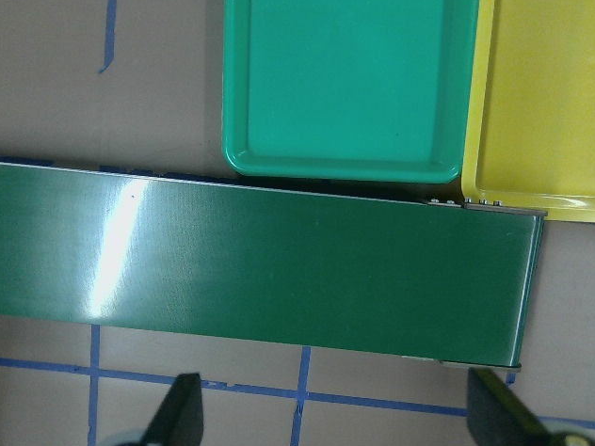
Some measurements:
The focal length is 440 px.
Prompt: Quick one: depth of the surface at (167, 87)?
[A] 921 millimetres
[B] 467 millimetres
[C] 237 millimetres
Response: B

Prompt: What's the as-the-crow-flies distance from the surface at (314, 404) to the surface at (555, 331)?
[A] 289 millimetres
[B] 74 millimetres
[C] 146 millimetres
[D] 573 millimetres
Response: A

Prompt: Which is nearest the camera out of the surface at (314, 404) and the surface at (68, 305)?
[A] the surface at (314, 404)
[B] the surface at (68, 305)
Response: B

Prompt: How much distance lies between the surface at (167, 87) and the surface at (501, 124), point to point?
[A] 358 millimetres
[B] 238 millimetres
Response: A

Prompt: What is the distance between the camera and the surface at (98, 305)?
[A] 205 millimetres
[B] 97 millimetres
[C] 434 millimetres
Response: C

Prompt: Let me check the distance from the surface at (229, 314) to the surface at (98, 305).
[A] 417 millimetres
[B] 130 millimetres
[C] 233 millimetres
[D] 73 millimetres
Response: B

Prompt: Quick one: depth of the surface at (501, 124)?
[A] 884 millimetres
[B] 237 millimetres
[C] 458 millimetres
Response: C

